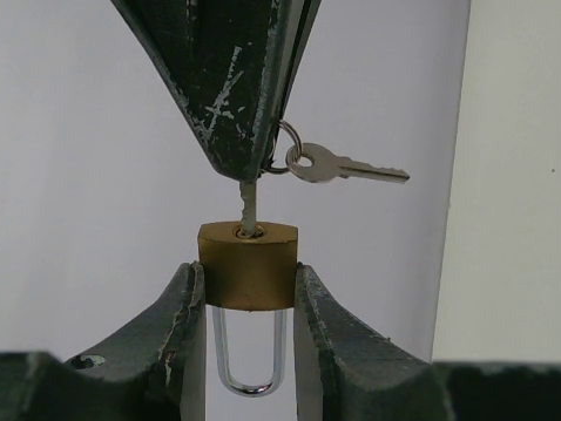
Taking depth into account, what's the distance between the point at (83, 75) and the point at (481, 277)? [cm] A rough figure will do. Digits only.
58

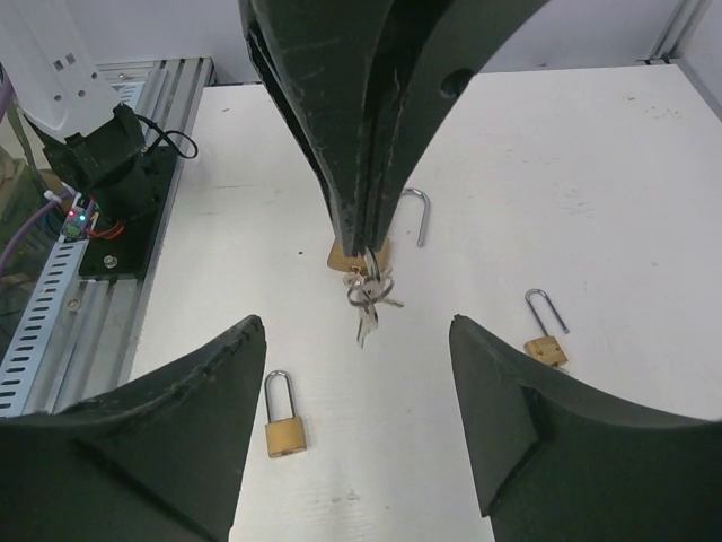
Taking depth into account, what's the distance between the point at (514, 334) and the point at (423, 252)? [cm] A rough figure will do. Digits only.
13

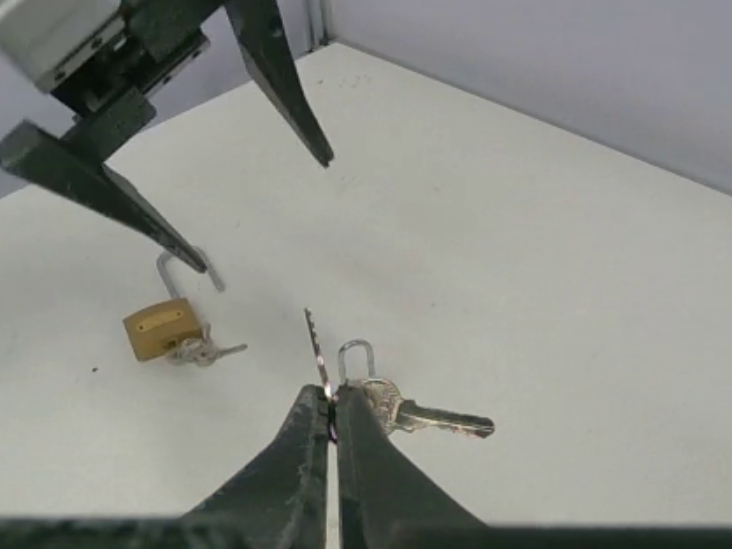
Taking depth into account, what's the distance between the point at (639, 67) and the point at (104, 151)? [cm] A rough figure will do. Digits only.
56

